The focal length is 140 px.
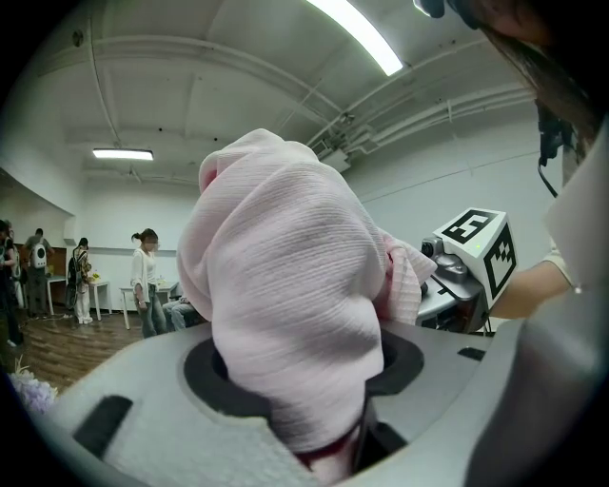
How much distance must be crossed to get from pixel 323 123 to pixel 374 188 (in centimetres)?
142.2

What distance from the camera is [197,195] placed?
3061 millimetres

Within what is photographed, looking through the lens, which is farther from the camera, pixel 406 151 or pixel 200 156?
pixel 200 156

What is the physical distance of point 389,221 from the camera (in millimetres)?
2114

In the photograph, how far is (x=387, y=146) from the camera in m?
2.05

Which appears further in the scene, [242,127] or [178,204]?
[178,204]

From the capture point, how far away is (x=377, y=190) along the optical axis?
227.4 centimetres

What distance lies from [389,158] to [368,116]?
793mm

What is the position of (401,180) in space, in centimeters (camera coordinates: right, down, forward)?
(156.0, -100.2, 193.3)

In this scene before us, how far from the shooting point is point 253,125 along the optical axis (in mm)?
2022

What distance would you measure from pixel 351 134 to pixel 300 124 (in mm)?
907

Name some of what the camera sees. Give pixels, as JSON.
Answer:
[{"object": "cloth", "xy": [286, 315]}]

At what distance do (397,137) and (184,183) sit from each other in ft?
14.70

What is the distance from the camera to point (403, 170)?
6.169 ft

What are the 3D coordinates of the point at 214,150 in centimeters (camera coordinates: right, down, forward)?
(-182.6, -189.1, 236.9)

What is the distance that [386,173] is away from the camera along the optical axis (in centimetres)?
211.8

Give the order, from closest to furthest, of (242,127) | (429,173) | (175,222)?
(429,173) < (242,127) < (175,222)

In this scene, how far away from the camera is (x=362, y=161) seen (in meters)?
2.49
